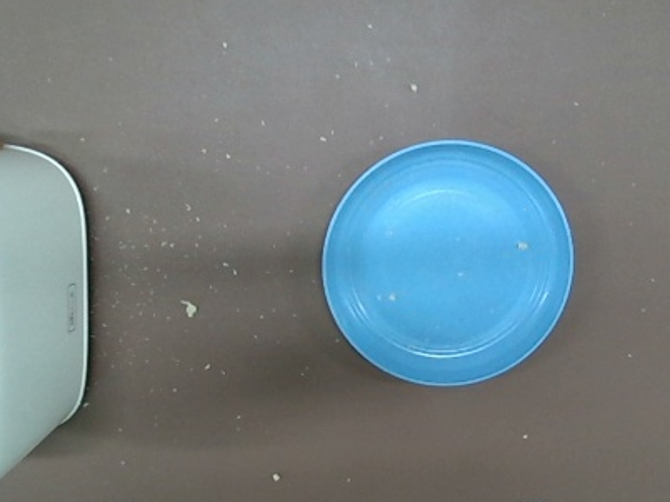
Distance of the blue plate at (447, 252) from the lens?
1) 52.5 cm
2) 33.1 cm
1) 52.5 cm
Is the blue plate at (447, 252) more than 30 cm in width?
1) No
2) Yes
1) No
